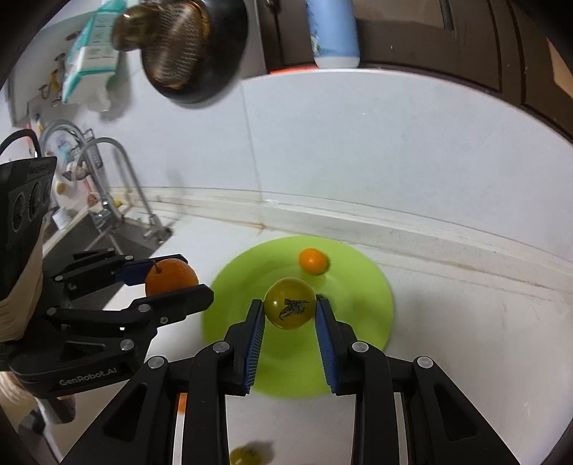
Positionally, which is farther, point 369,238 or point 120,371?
point 369,238

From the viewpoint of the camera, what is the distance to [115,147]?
1.446 feet

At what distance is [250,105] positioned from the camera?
25.7cm

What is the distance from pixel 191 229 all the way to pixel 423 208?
40.3 cm

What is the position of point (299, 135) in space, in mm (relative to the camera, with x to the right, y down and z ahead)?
(13, -145, 264)

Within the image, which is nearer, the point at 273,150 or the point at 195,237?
the point at 273,150

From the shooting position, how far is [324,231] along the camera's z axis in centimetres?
33.5

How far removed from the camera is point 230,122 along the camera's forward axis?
286mm

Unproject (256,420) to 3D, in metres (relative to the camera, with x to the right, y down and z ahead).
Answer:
(-0.031, 0.164, 0.158)

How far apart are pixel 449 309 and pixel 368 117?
0.832ft

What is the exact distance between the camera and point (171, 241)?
38.7 cm

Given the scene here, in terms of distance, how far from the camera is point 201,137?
32.3 centimetres

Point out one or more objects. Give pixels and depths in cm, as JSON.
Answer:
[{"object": "yellow-green ball fruit", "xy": [290, 304], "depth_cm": 10.8}]

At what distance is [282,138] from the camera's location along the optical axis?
27.6cm

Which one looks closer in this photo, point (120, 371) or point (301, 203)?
point (120, 371)

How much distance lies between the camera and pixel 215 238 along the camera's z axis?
14.80 inches

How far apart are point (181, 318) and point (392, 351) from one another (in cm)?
20.3
